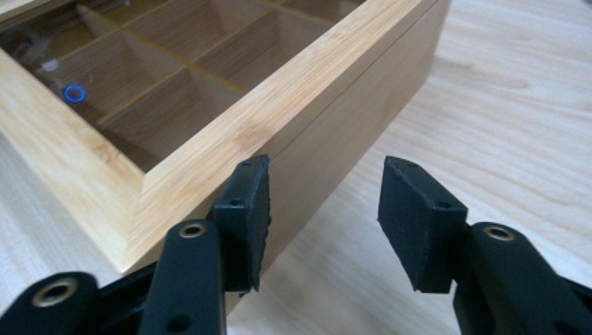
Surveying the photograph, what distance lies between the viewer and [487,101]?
22.5 centimetres

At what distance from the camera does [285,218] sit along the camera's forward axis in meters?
0.151

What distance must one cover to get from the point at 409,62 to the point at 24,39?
0.826 ft

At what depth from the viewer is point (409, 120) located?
0.221 meters

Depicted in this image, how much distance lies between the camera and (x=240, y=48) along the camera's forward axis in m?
0.181

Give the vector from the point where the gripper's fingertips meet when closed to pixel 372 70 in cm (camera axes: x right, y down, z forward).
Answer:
(3.0, -5.5, 4.0)

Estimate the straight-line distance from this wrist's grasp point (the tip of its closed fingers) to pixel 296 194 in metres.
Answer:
0.037

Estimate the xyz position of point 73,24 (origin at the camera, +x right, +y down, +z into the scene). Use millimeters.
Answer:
(-163, -105, 221)

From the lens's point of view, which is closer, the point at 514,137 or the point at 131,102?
the point at 131,102

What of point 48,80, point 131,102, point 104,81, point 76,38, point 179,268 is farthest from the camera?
point 76,38

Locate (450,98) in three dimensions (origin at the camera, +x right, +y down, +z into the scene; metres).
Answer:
(0.118, -0.053, 0.231)

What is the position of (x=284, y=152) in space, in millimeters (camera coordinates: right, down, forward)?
(-4, -5, 110)

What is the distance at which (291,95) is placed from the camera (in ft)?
0.364

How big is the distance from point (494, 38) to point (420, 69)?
0.112 meters

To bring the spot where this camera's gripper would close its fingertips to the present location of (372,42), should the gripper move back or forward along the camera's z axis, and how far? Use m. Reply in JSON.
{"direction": "forward", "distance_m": 0.023}

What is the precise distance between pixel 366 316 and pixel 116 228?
12.0 cm

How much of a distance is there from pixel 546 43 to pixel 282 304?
30.2 centimetres

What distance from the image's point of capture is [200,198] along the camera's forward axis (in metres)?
0.085

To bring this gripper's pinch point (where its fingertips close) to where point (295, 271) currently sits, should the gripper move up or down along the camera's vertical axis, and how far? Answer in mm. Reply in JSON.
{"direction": "down", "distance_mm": 50}

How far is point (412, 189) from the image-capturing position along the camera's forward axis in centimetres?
7.9

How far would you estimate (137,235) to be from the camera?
80 millimetres

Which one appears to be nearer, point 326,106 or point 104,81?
point 326,106

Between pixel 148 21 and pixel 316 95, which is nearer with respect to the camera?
pixel 316 95

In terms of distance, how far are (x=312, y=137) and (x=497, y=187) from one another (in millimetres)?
131

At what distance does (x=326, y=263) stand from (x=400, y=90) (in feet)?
0.403

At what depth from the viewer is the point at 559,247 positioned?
0.521ft

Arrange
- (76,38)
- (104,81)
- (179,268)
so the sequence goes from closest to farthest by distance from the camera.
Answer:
(179,268)
(104,81)
(76,38)
